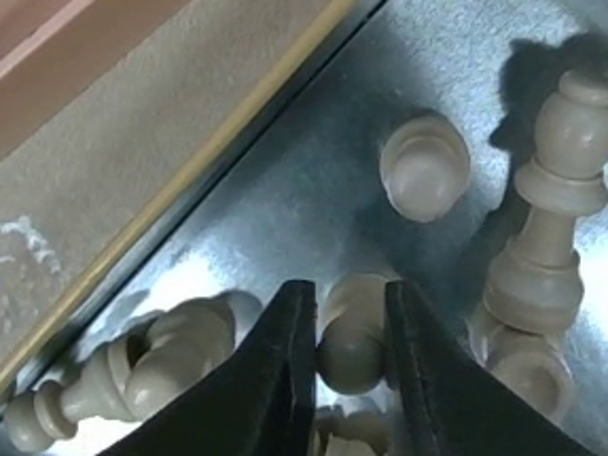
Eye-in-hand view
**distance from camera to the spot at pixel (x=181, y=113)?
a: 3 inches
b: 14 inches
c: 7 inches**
c: 7 inches

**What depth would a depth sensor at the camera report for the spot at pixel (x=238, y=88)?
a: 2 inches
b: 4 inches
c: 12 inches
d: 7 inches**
d: 7 inches

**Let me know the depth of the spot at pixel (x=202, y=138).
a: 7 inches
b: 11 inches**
a: 7 inches

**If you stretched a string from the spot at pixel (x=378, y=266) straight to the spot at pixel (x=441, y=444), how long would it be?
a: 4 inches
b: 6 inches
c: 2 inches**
a: 4 inches

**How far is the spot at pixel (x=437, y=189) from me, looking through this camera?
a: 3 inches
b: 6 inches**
b: 6 inches

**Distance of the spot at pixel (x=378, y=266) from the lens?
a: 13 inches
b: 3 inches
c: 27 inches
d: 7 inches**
d: 7 inches

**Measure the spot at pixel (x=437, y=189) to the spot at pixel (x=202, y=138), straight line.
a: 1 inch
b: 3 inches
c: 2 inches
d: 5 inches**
c: 2 inches

